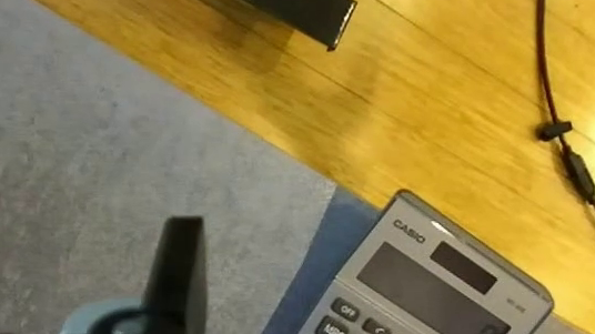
> Measure the straight-line distance from the point at <235, 219> to the point at <164, 129>. Give it in cm. Roughly is fine. Reply in plain English.
Just about 5 cm.
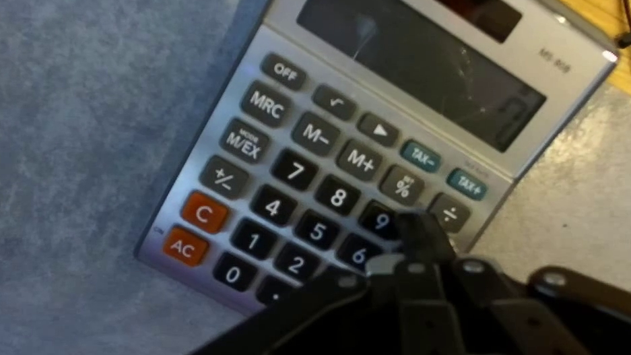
> Measure the straight-line distance from the point at <233, 254> to the point at <523, 285>. Give it in cm. Roughly is fine. Reply in plain English.
Just about 10 cm.
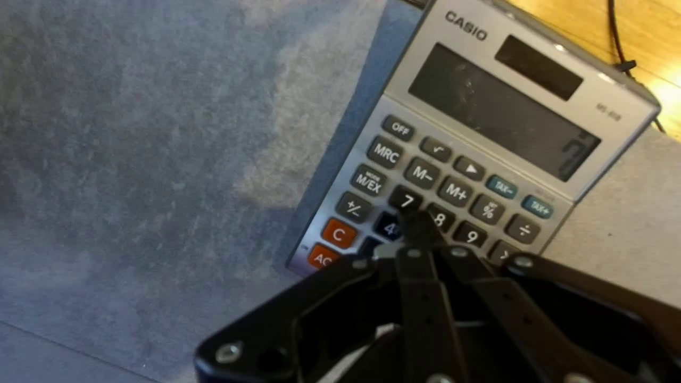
> Measure the straight-line distance from the point at <494, 99> to the point at <275, 137>. Give it in cm. Roughly is fine. Reply in plain English.
Just about 10 cm.
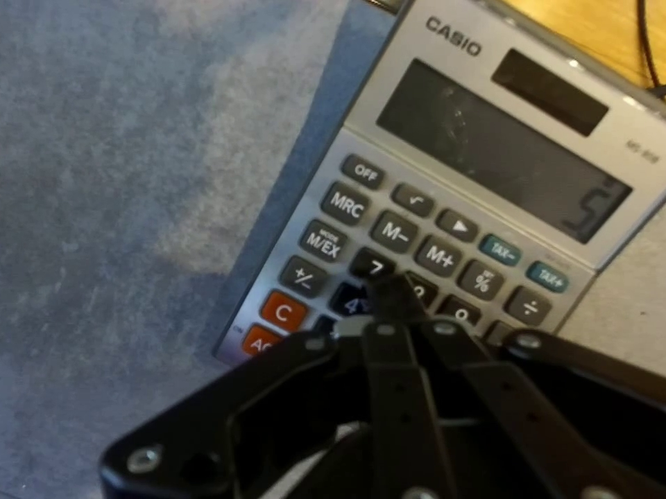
> Measure the straight-line distance from the point at <266, 254> to the point at <528, 411>. Give it in cm. Roughly is fine. Reply in plain English.
Just about 10 cm.
